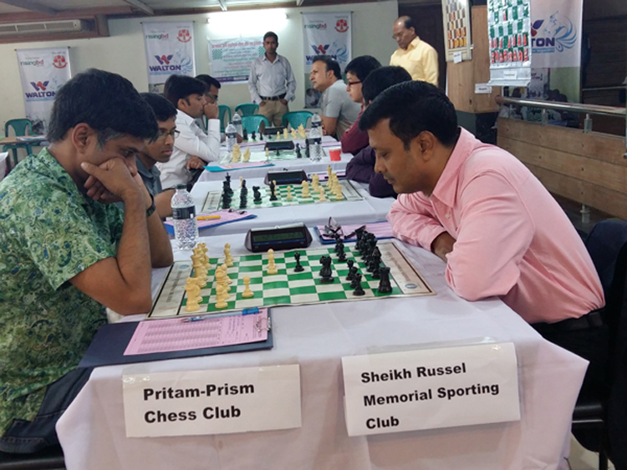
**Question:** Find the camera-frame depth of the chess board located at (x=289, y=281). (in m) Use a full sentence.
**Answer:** The estimated depth of the chess board located at (x=289, y=281) from the camera is 1.904 m.

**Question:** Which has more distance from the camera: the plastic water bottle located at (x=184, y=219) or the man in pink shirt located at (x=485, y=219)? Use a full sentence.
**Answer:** Of the man in pink shirt located at (x=485, y=219) and the plastic water bottle located at (x=184, y=219), the camera is farther from the plastic water bottle.

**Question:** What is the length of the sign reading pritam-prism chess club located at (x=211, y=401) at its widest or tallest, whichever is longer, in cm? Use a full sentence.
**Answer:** The length of the sign reading pritam-prism chess club located at (x=211, y=401) is about 31.1 cm.

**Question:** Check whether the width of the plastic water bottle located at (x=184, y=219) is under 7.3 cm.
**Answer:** Yes

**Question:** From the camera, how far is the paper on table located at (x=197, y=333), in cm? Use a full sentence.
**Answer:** Seen from the camera, the paper on table located at (x=197, y=333) lies at a depth of 165.8 cm.

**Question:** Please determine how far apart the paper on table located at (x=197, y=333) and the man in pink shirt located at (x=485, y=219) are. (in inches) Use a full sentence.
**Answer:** Taking depth into account, the paper on table located at (x=197, y=333) and the man in pink shirt located at (x=485, y=219) are 24.2 in apart.

